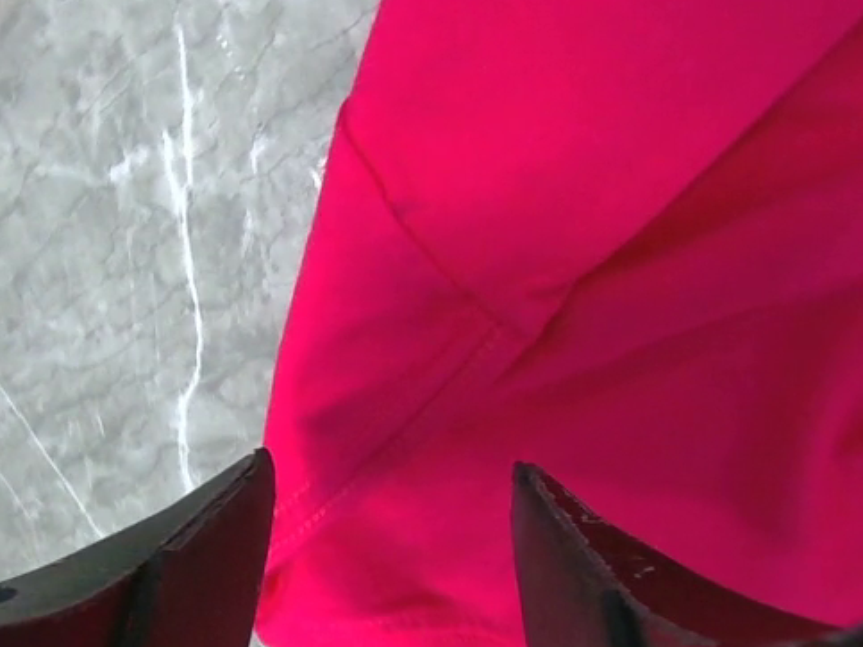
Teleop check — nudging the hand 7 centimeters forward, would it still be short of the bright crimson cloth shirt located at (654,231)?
no
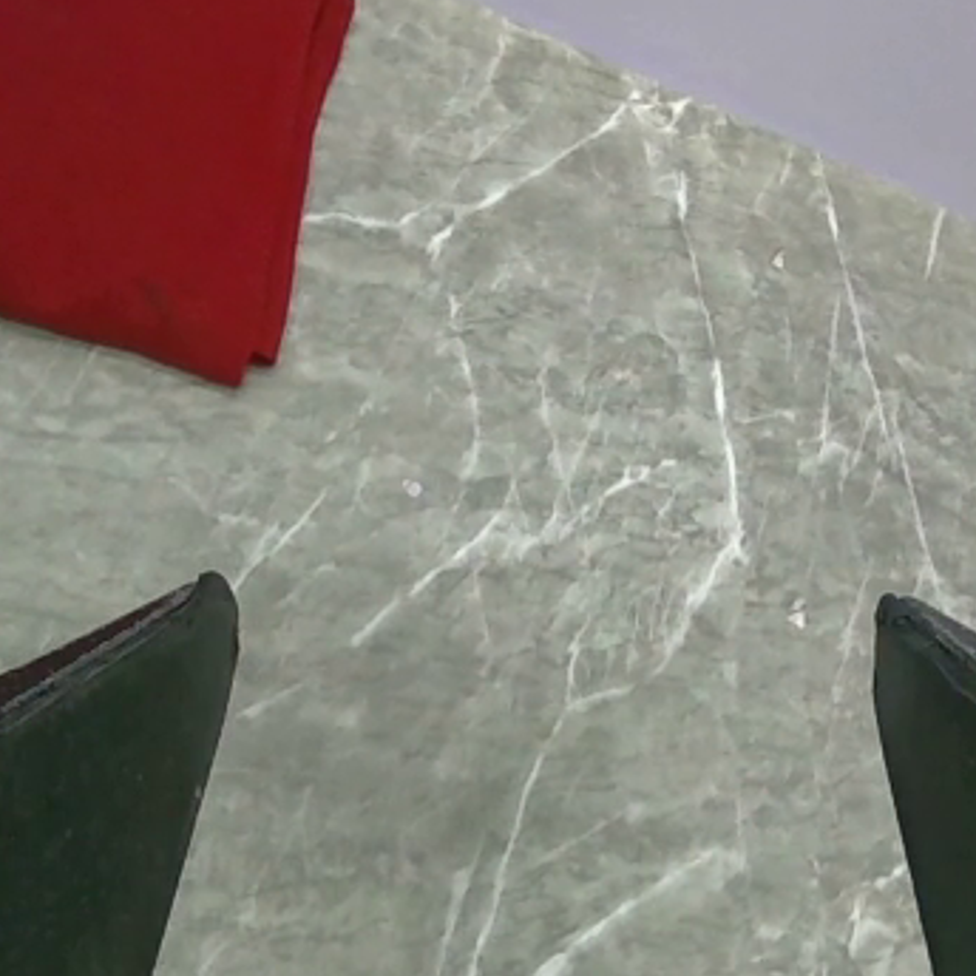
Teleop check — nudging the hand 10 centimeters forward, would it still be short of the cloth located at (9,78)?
yes
